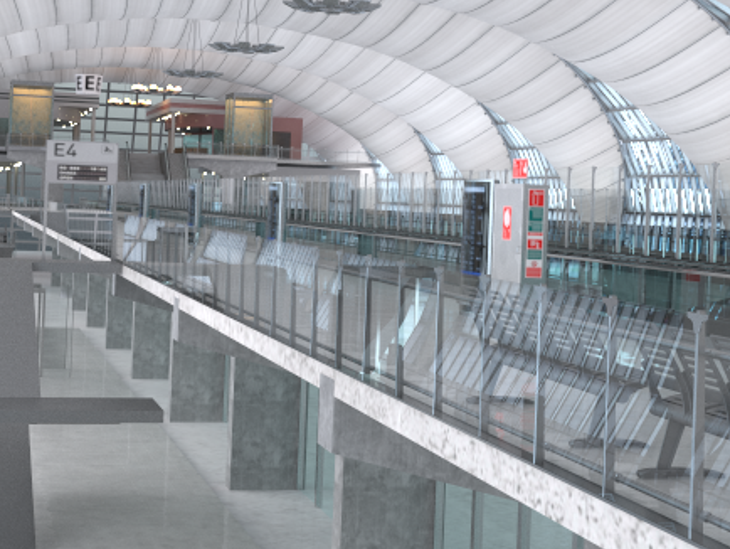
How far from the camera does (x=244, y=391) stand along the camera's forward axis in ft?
111

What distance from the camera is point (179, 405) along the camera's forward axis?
4350 centimetres

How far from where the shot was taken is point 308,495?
33310mm

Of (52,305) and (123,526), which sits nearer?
(123,526)

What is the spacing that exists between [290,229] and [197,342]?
14385mm

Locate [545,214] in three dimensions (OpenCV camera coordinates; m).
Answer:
(2.26, -0.75, 18.66)

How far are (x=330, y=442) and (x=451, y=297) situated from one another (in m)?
3.67

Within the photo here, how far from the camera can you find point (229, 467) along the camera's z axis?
111 feet

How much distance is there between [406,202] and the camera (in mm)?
33105

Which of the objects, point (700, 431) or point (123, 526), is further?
point (123, 526)

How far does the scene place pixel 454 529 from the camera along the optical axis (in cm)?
2364

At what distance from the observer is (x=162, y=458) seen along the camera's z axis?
36.9m

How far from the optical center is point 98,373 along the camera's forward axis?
53603 mm

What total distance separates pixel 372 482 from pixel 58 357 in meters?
29.7

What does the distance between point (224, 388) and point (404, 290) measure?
1285 inches

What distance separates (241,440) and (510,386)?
25007 millimetres

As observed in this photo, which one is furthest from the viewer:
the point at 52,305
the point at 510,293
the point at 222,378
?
the point at 52,305

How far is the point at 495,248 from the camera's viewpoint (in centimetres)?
1949

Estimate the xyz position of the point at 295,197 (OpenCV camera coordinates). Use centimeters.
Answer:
(-207, -227, 4411)

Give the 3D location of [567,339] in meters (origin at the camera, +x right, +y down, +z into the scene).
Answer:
(1.13, 0.36, 8.41)

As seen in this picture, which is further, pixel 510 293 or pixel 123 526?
pixel 123 526

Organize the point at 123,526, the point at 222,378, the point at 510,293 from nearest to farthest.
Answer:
the point at 510,293 → the point at 123,526 → the point at 222,378

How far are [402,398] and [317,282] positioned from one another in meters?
3.05
